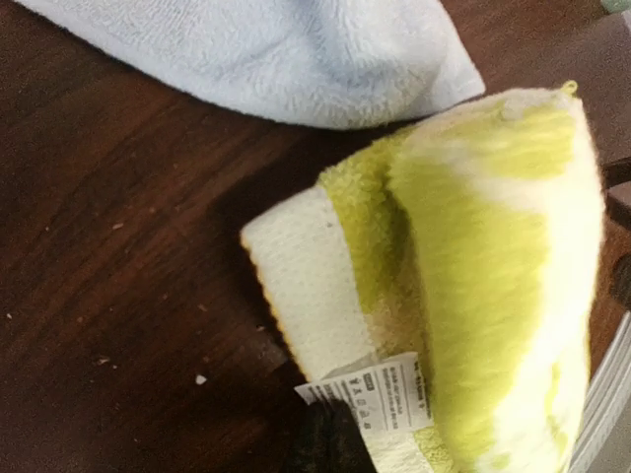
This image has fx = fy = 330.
Prompt: is the camera less than 4.2 centimetres away from the point at <258, 55>
Return a boolean.
Response: False

Prompt: Would the point at <503, 33> be farther from the viewpoint than the point at <252, 222>? Return a boolean.
Response: True

Prompt: How far off is the point at <556, 31> from whoever took this picture? Reply in plain English.
Response: The depth of the point at <556, 31> is 14.4 centimetres.

Prompt: Say the depth of the point at <508, 401>. Reply in plain English.
Response: The z-distance from the camera to the point at <508, 401> is 6.4 centimetres.

Prompt: What's the spatial distance between the point at <503, 33> and the point at <204, 451>? Reply in plain English.
Response: The vector from the point at <503, 33> to the point at <204, 451> has a length of 20.7 centimetres.

Prompt: Distance of the point at <181, 448> from the lens? Reply in plain English.
Response: The point at <181, 448> lies at roughly 7.9 centimetres from the camera.

